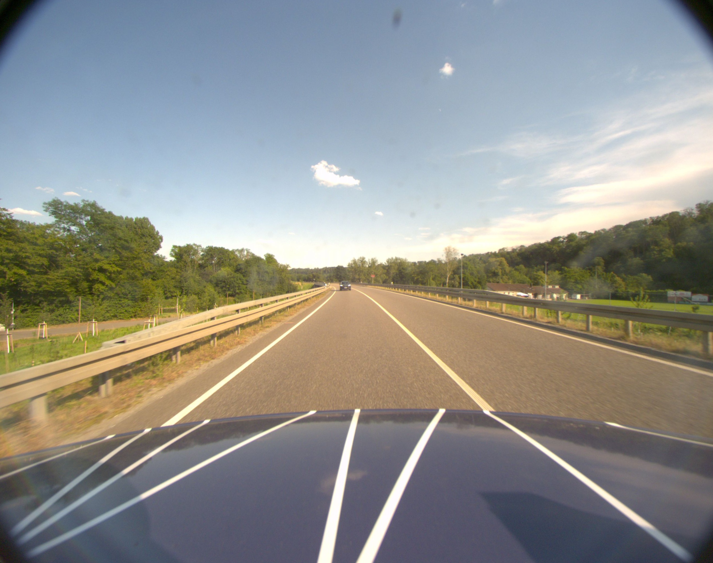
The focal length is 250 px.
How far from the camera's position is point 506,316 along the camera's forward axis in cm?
1001

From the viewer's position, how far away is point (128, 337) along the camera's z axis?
25.5 meters

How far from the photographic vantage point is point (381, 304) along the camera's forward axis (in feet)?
53.7

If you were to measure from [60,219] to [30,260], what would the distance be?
11403mm

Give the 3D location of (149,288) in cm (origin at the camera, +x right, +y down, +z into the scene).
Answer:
(-3792, 82, 4549)

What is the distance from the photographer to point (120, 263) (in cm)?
4280

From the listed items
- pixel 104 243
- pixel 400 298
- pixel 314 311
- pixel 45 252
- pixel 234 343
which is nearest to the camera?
pixel 234 343

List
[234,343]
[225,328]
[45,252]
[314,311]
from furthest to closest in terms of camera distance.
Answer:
[45,252]
[314,311]
[234,343]
[225,328]

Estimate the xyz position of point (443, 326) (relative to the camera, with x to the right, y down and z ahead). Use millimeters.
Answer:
(2886, 1418, 8495)

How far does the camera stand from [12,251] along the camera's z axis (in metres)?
31.3

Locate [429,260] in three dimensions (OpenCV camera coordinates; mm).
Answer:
(21859, -7356, 76790)

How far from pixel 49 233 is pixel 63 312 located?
11598 mm

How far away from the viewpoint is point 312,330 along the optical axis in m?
8.77

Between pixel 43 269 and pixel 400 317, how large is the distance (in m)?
52.8

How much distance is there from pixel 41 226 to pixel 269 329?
51.1 metres

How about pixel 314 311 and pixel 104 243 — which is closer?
pixel 314 311

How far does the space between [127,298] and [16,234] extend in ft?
47.8

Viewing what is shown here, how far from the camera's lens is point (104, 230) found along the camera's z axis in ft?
142

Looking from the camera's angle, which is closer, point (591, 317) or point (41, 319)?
point (591, 317)

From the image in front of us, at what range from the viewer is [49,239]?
115 feet

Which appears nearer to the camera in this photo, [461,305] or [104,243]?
[461,305]

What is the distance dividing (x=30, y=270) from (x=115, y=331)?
15868 millimetres

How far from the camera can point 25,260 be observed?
104 ft
